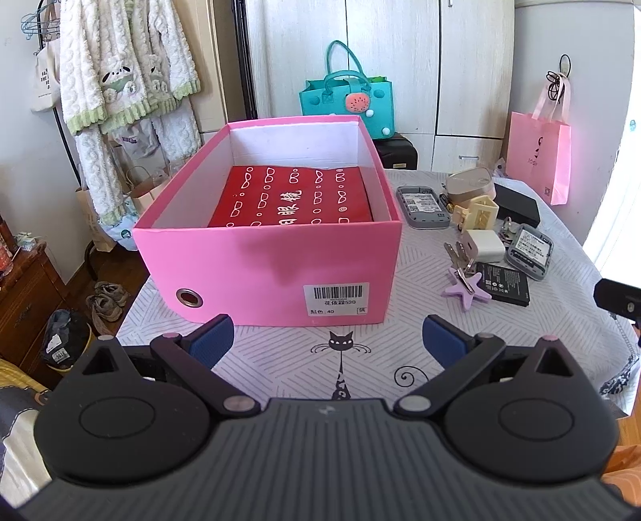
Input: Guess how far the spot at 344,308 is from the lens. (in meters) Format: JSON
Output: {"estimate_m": 0.241}
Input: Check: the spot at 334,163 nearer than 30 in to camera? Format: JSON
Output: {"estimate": true}
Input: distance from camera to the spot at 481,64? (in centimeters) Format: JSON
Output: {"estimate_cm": 90.5}
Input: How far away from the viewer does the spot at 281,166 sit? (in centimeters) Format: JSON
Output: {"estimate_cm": 46.5}
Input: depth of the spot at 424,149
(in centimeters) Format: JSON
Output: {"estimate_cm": 115.4}
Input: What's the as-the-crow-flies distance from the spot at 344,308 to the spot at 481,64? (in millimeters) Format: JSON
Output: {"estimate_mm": 1185}
